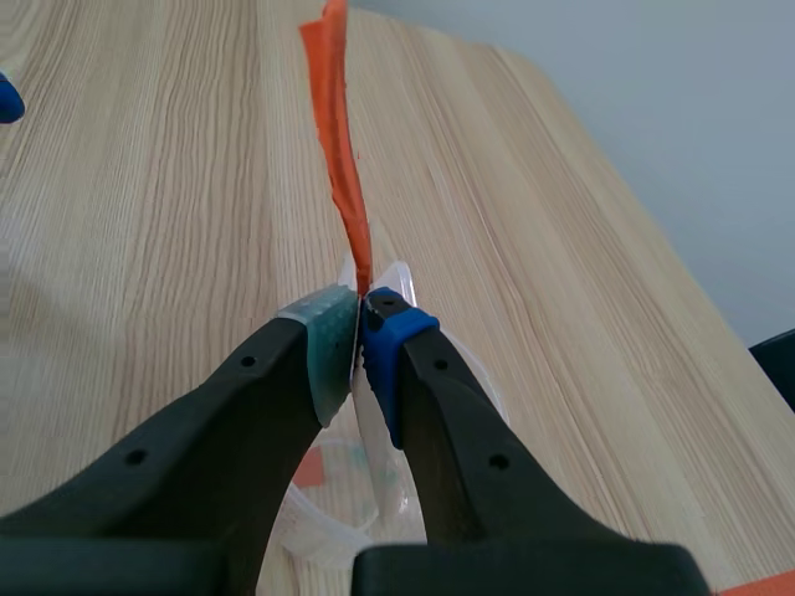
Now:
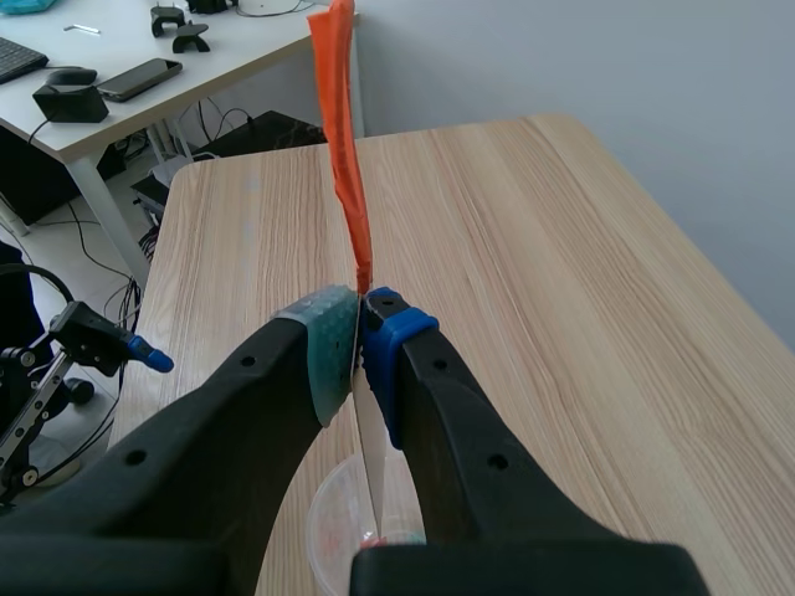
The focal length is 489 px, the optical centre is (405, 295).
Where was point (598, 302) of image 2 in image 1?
[563, 236]
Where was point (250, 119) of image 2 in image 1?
out of view
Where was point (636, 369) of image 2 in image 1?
[601, 308]
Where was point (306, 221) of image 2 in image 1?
[232, 59]
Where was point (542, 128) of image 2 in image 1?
[505, 62]
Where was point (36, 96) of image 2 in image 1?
out of view
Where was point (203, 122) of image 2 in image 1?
out of view
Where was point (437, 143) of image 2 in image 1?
[398, 36]
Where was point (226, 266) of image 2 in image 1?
[110, 73]
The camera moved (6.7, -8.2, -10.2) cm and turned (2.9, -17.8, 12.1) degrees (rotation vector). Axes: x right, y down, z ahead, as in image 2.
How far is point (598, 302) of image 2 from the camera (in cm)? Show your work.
In image 1: (563, 236)
Lens distortion: small
Corrected for the turn = (563, 236) rotated by (-2.9, 17.8, -12.1) degrees = (736, 199)
Shift in x = 736 - 598 = 138 px
Pixels from centre = 736 - 405 = 331 px
Depth = (focal length · move right - pixels from centre · move ahead) / shift = (489 · 6.7 - 331 · (-10.2)) / 138 = (3276.3 - (-3376.2)) / 138 = 6652.5 / 138 = 48.2 cm
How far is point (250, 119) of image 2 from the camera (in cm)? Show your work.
In image 1: out of view, so can't triangulate
Depth ≈ 128.5 cm
